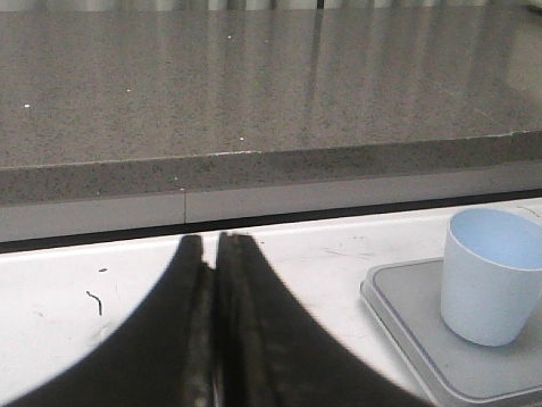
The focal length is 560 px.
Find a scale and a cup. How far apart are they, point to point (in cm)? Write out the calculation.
Scale: pixel (518, 391), depth ≈ 38.6 cm
Cup: pixel (485, 304), depth ≈ 39.5 cm
Difference in the image plane ≈ 6.1 cm
Depth difference = 39.5 - 38.6 = 0.9 cm
Total distance = sqrt(difference in the image plane^2 + depth difference^2) = sqrt(6.1^2 + 0.9^2) = 6.2 cm
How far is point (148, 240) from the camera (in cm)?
59.0
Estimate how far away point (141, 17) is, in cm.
108.1
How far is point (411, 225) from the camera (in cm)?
62.8
